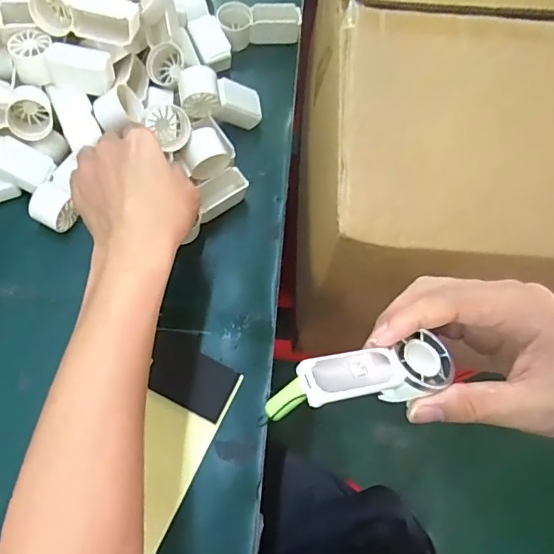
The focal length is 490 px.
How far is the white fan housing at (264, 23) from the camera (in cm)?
56.4
